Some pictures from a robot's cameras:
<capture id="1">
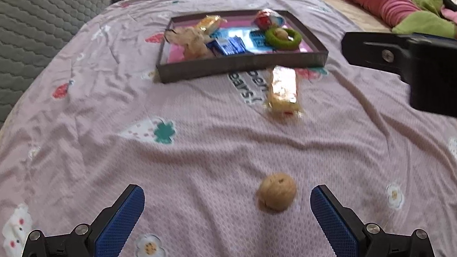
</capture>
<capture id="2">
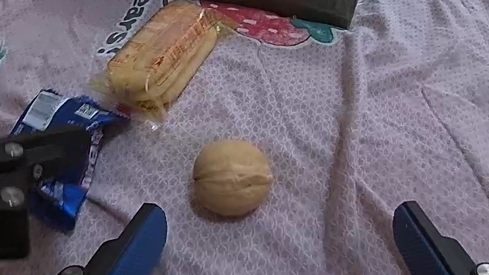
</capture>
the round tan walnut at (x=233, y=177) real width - 35 millimetres
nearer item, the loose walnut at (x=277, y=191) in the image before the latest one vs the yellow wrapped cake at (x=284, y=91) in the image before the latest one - the loose walnut
